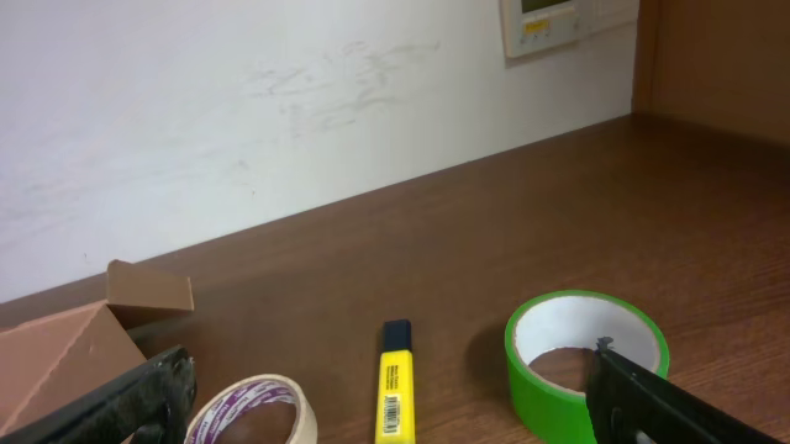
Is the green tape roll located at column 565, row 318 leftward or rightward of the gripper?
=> right
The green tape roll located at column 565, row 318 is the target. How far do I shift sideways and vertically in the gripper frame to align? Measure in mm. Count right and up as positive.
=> (121, -107)
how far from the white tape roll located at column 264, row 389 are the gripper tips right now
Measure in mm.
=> 251
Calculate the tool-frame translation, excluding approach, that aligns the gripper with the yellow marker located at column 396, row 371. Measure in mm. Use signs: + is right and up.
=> (3, -150)
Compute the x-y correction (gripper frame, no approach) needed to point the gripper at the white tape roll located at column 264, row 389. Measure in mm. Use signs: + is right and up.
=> (-98, -174)
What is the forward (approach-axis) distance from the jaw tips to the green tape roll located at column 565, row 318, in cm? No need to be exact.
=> 15
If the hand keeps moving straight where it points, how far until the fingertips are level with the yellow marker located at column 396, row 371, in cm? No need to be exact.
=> 15
